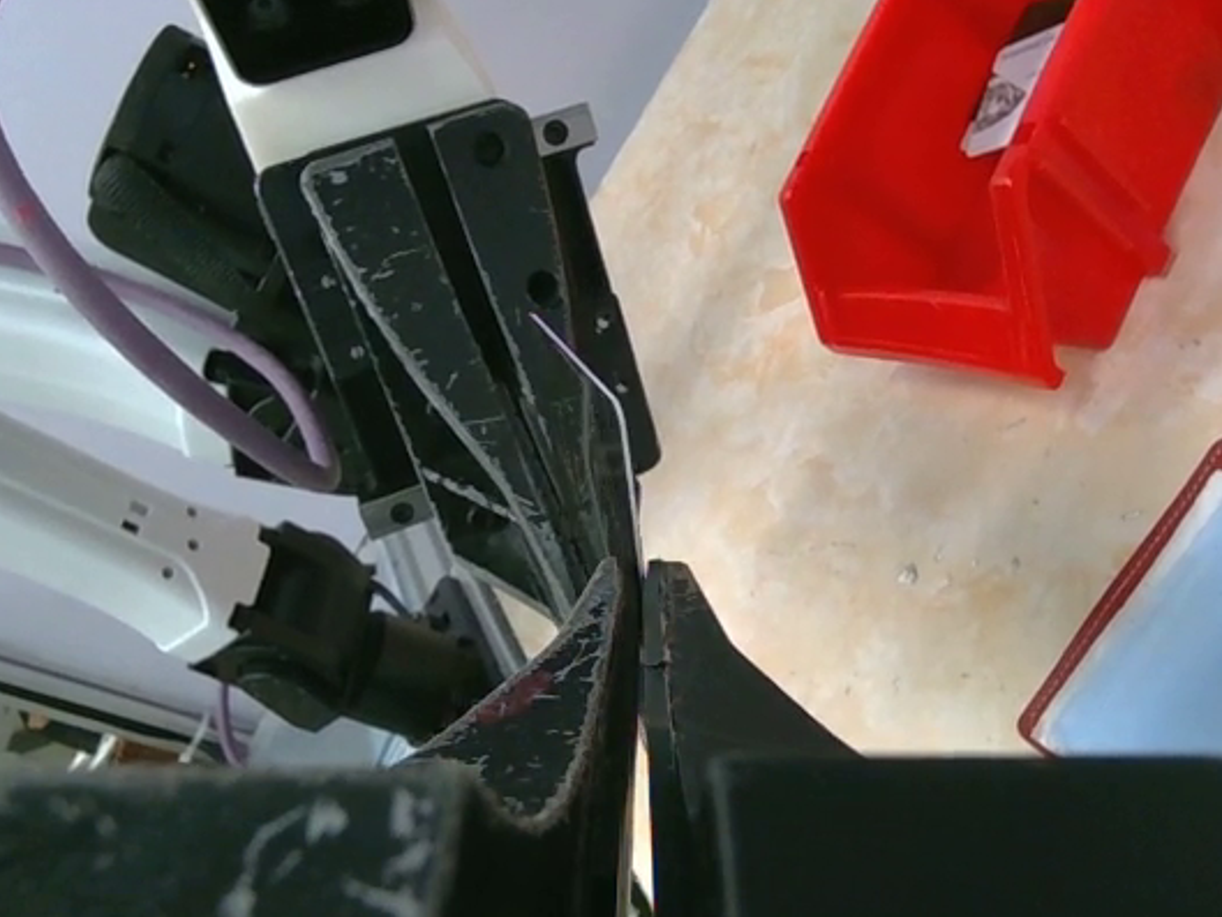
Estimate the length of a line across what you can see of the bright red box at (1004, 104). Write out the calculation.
Actual size ~ 13.6 cm
Edge pixels: (859, 32), (1182, 193)
Size in pixels = sqrt((1182 - 859)**2 + (193 - 32)**2) = 361 px
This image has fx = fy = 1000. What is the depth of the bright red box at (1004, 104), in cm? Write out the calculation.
Distance = focal length * actual size / size in pixels = 1000 * 13.6 / 361 = 37.7 cm
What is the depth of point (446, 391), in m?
0.207
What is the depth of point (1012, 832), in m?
0.032
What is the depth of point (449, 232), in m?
0.219
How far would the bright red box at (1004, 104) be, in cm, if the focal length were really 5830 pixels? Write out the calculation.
Distance = focal length * actual size / size in pixels = 5830 * 13.6 / 361 = 219.6 cm
